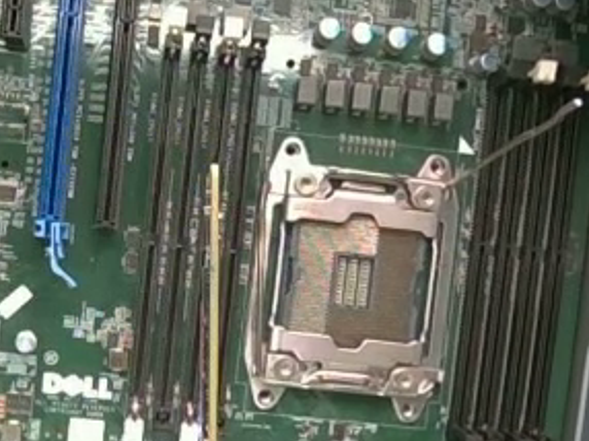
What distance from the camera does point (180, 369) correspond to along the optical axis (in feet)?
0.99

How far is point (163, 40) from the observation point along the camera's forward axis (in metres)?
0.31

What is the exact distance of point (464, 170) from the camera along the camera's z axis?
0.33m

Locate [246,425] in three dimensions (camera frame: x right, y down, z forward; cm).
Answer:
(-1.9, 7.9, 30.9)

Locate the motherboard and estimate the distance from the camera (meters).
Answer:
[5, 149], 0.295 meters

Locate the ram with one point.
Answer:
[215,355]

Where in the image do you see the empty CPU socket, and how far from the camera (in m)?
(355,273), 0.317 m

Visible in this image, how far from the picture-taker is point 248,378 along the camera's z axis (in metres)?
0.31

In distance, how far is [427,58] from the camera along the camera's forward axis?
12.88 inches

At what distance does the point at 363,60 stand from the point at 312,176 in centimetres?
4.9

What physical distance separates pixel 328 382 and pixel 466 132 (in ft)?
0.36

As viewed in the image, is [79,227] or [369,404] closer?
[79,227]

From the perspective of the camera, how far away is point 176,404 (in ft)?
0.98

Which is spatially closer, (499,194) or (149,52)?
(149,52)

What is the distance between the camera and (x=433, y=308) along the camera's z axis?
323 mm

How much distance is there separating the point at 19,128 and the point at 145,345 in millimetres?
94

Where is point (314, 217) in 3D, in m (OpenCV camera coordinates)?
(0.006, -0.001, 0.311)

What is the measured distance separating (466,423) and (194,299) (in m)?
0.12

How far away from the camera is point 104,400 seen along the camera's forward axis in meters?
0.30
